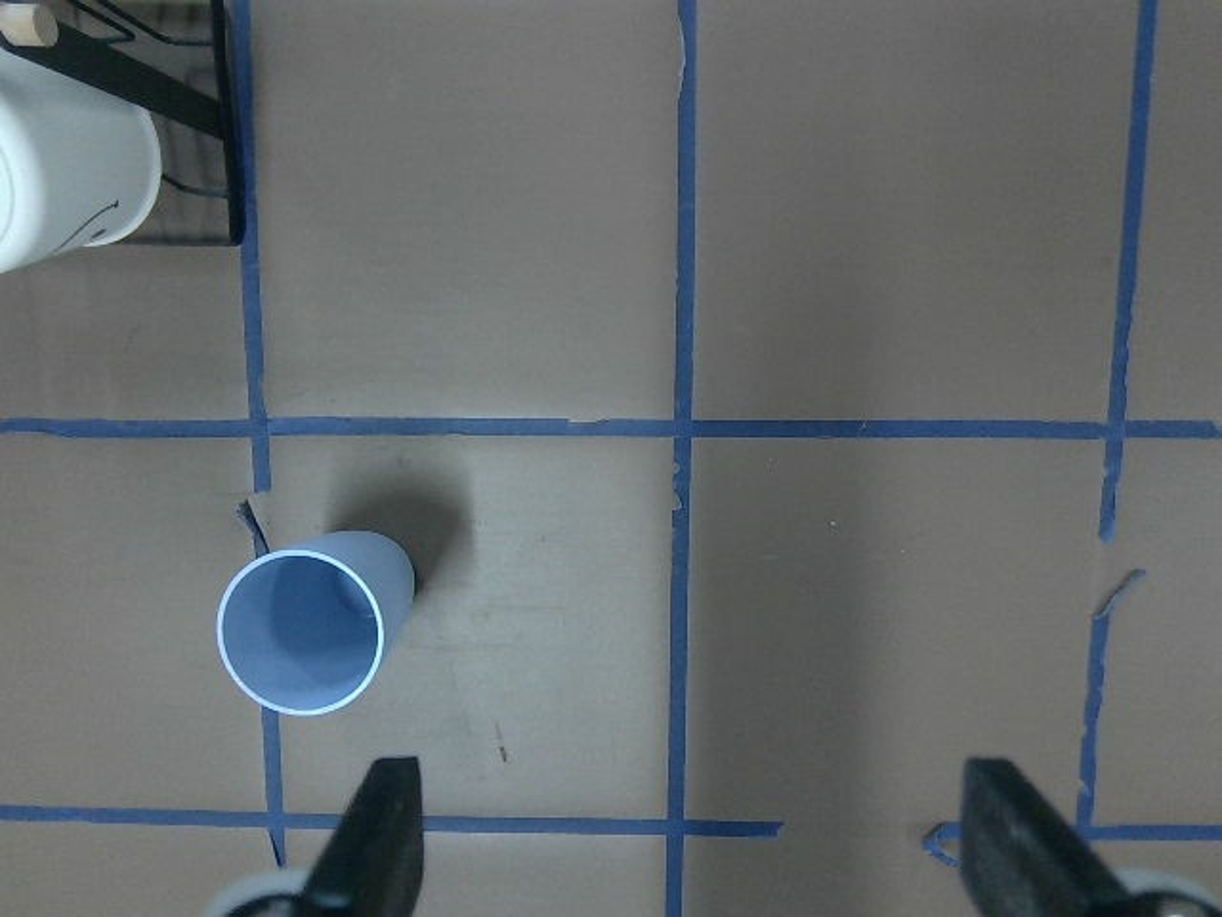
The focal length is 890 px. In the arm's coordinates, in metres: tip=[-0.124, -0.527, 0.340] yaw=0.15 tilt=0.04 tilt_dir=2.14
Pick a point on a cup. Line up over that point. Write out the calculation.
Cup: at (312, 612)
Spot straight below the gripper: (652, 516)
Offset right in the image ≈ -0.190 m
Offset up in the image ≈ -0.047 m
Image right, in the arm's axes = (cos(yaw), sin(yaw)) = (cos(0.15), sin(0.15)) = (0.989, 0.149)
Image up, in the arm's axes = (-sin(yaw), cos(yaw)) = (-0.149, 0.989)
Move = offset right × image right + offset up × image up = -0.190 × (0.989, 0.149) + (-0.047) × (-0.149, 0.989) = (-0.181, -0.075) m
New position = tip + move = (-0.124, -0.527) + (-0.181, -0.075) = (-0.305, -0.602) m
Length of the move = √((-0.181)² + (-0.075)²) = 0.196 m
Lined up to begin with (within 0.02 m)? 0.196 ≥ 0.02, so no
